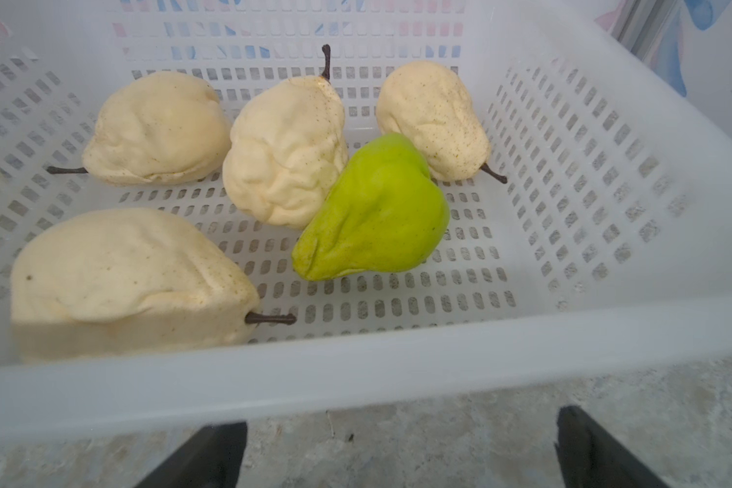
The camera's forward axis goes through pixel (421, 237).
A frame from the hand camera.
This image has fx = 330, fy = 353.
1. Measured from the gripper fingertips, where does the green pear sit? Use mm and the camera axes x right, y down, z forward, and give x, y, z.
(-16, -56, 72)
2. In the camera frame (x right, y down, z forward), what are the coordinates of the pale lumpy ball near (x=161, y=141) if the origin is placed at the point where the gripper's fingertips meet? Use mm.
(-153, -107, 109)
